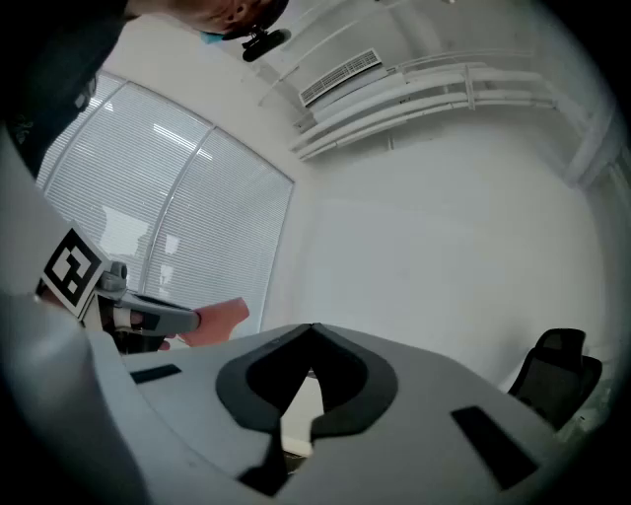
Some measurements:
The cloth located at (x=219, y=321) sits 0.17 metres from the camera.
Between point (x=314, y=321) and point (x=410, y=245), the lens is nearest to point (x=410, y=245).
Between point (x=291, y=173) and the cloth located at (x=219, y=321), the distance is 1.86 metres.
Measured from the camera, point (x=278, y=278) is 1.54 metres away.
